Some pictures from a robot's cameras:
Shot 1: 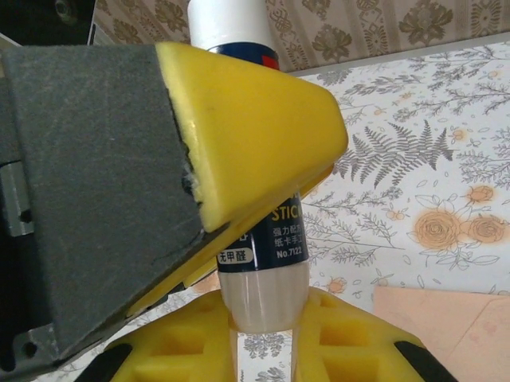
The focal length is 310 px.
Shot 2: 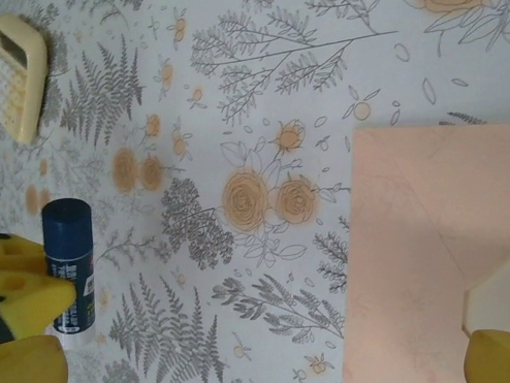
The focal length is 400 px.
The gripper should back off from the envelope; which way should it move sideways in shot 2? left
